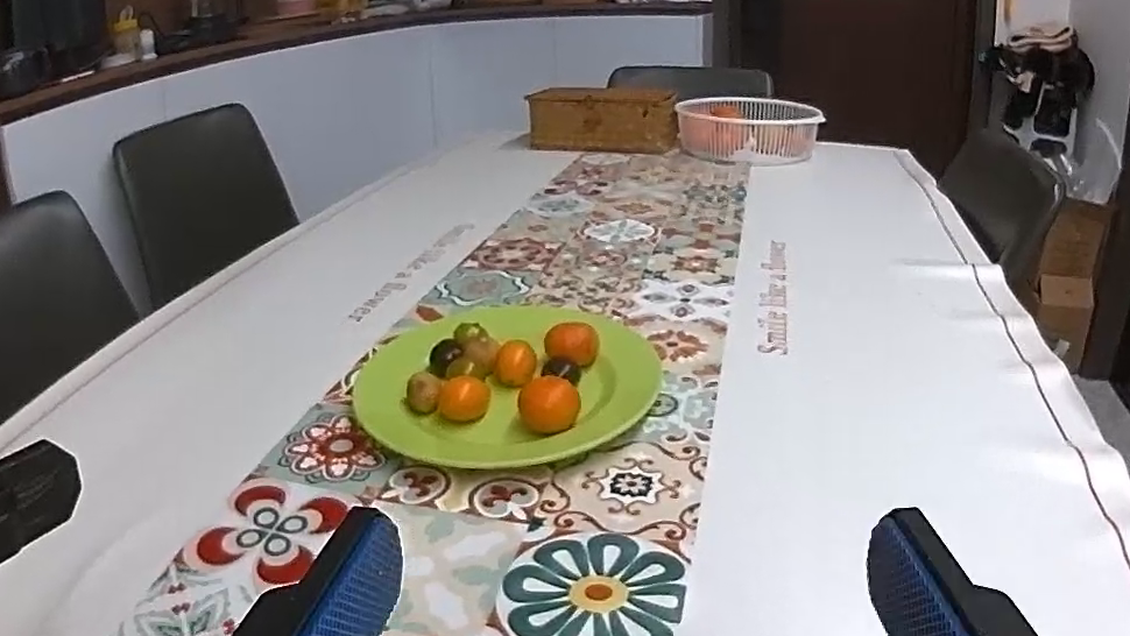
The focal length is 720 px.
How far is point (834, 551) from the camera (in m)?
0.369
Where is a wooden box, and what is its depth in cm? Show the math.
Pixel: (627, 120)
Endpoints: (531, 117), (676, 121)
Span in pixels = √((676 − 531)² + (121 − 117)²) = 145 px
Actual span ≈ 26.3 cm
Depth = focal length × actual span ÷ span in pixels = 720 × 26.3 ÷ 145 = 130.6 cm
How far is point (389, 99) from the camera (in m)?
1.968
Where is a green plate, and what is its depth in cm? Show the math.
Pixel: (621, 383)
Endpoints: (353, 392), (659, 382)
Span in pixels = √((659 − 353)² + (392 − 382)²) = 306 px
Actual span ≈ 21.9 cm
Depth = focal length × actual span ÷ span in pixels = 720 × 21.9 ÷ 306 = 51.5 cm
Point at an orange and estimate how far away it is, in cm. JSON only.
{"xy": [550, 404], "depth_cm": 45.1}
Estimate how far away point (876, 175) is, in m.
1.121
